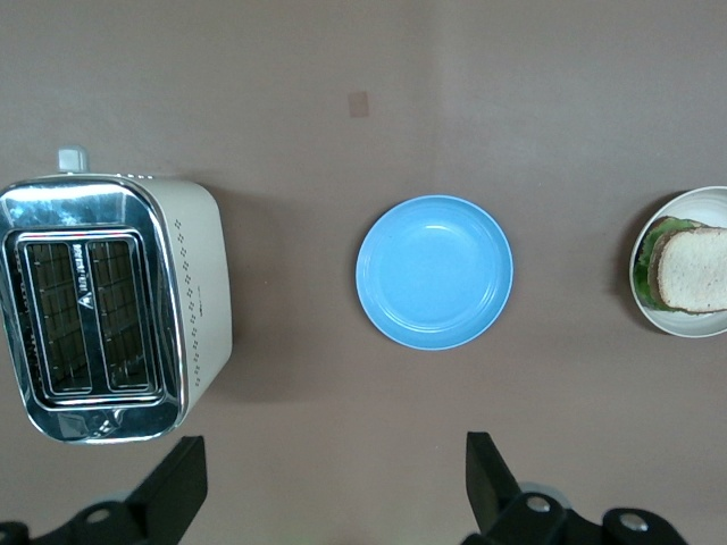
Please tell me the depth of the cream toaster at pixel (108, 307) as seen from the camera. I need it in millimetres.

396 millimetres

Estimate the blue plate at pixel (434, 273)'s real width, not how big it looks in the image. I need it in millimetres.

200 millimetres

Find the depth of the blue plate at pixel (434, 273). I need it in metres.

0.567 metres

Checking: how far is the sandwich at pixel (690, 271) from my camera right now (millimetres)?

526 millimetres

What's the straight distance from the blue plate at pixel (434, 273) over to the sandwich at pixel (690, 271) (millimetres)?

306 millimetres

